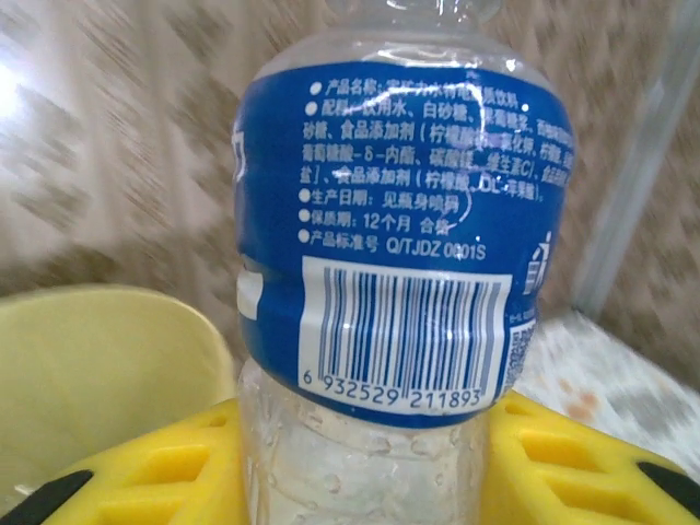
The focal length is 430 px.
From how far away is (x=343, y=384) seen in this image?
6.0 cm

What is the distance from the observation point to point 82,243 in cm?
39.1

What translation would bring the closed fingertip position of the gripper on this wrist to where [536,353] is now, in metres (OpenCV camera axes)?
(0.325, 0.128, 0.665)

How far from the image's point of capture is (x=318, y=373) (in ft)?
0.200

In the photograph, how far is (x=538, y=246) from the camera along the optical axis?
0.064 m

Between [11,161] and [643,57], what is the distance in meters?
0.807

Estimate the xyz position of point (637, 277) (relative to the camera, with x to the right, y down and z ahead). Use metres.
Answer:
(0.538, 0.027, 0.801)

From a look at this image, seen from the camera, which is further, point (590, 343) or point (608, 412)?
point (590, 343)

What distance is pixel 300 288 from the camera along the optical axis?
61mm

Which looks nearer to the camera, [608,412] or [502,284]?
[502,284]

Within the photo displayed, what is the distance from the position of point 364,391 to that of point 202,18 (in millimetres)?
388

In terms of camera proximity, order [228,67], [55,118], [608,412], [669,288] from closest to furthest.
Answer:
1. [55,118]
2. [228,67]
3. [608,412]
4. [669,288]

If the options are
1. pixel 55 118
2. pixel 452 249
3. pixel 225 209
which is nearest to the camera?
pixel 452 249

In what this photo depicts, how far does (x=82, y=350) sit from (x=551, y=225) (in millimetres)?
434

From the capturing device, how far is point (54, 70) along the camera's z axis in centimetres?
32.2

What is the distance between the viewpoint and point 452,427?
65 mm

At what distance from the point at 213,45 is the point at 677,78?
2.295 ft

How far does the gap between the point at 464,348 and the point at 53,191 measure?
0.411 m

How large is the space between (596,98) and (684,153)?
0.195 m

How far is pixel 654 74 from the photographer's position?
67.1cm

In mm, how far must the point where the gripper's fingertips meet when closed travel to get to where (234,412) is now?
28

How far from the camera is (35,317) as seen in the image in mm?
362

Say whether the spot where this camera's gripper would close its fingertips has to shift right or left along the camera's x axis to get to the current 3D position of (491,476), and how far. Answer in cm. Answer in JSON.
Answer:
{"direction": "right", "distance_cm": 1.8}

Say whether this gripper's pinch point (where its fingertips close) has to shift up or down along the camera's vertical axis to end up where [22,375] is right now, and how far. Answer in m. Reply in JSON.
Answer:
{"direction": "down", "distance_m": 0.065}

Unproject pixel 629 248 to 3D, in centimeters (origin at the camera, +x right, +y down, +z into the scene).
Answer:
(52.3, -2.7, 80.1)

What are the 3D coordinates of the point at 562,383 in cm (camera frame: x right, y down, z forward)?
(34.6, 19.9, 70.1)

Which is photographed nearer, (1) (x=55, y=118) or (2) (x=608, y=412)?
(1) (x=55, y=118)
